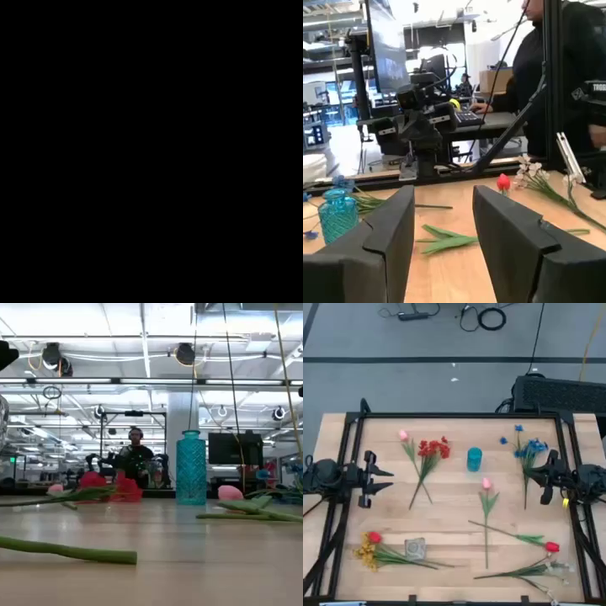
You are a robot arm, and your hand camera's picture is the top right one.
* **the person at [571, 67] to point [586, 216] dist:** 46.3 centimeters
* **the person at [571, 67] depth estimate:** 81.2 centimeters
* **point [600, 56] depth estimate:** 79.0 centimeters
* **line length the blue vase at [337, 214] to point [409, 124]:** 26.3 centimeters
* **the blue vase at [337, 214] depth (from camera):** 35.1 centimeters
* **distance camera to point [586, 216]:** 52.9 centimeters
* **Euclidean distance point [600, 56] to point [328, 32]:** 502.8 centimeters
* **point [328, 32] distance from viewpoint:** 463.6 centimeters
